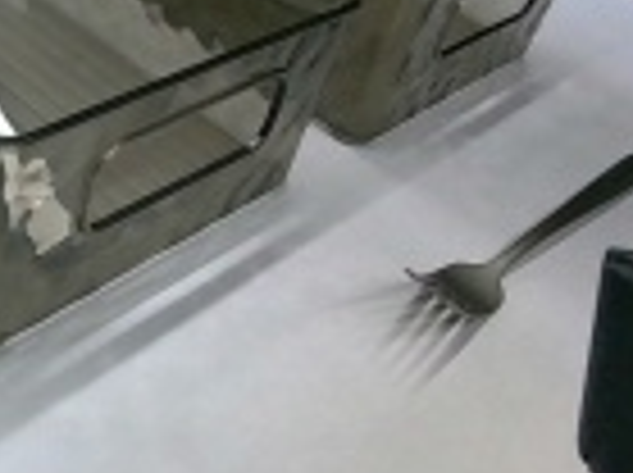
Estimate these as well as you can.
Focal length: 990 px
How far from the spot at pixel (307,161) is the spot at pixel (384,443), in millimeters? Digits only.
130
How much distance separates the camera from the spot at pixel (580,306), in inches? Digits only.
14.4
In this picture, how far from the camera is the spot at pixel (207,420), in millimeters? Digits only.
272
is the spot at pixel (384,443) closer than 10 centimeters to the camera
No.
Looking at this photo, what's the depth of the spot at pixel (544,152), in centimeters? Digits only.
43.8
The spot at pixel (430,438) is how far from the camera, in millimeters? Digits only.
294
